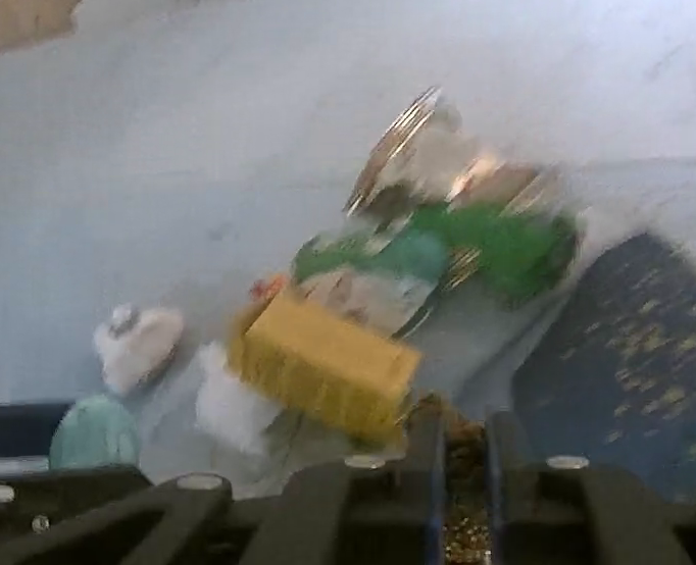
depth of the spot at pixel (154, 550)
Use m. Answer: 0.076
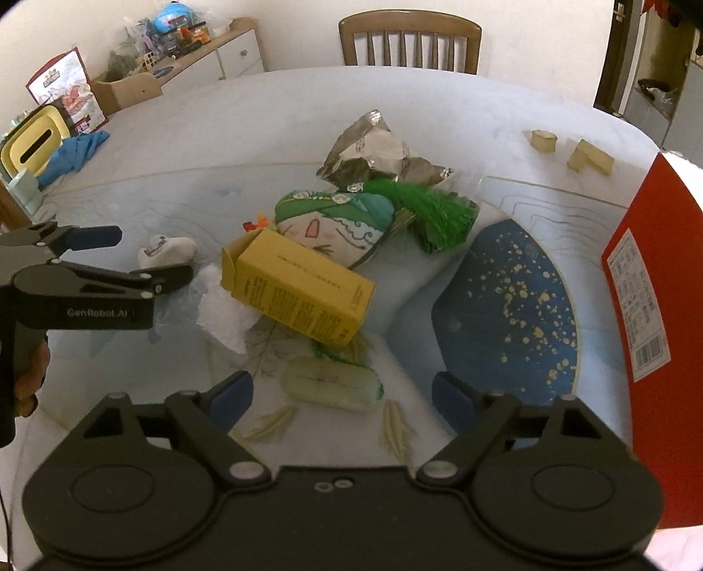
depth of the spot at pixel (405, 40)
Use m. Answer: 0.820
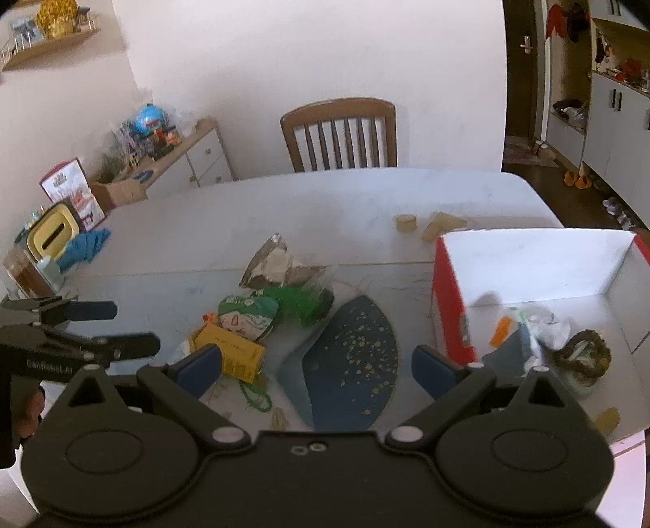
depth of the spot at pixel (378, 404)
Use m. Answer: 0.271
